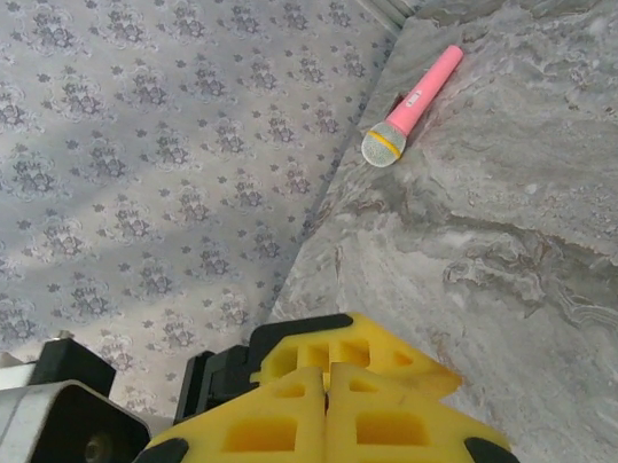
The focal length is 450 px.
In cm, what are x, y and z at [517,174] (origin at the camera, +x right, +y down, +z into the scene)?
(19.0, -5.2, 40.0)

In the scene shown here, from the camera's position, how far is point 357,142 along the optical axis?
27.27 inches

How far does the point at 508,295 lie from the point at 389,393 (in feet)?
1.026

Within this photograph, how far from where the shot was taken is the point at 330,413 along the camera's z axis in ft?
0.236

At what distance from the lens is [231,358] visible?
16.5 cm

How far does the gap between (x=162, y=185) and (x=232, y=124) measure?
0.456 feet

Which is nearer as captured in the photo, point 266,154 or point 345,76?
point 266,154

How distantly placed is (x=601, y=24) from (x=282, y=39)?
1.490 feet

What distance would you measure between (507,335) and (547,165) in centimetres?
15.2

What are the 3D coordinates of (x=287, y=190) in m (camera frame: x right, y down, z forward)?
(-0.035, -0.066, 0.727)

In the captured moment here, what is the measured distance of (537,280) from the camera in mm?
339

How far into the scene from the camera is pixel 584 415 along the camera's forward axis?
0.273 meters

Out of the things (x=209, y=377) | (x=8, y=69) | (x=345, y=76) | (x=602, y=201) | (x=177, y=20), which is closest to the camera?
(x=209, y=377)

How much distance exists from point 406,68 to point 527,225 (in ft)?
1.279

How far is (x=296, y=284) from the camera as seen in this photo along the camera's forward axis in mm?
642

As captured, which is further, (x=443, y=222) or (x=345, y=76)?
(x=345, y=76)

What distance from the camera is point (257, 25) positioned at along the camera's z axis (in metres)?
0.686

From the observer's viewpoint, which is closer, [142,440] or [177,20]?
[142,440]

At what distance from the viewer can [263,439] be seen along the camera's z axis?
0.074 metres

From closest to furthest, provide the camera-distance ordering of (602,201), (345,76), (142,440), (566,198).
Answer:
(142,440) < (602,201) < (566,198) < (345,76)

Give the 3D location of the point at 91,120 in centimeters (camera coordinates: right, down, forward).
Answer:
(-28.6, -14.6, 59.0)

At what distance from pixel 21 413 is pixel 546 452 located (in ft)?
0.969

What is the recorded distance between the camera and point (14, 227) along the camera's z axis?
558 millimetres
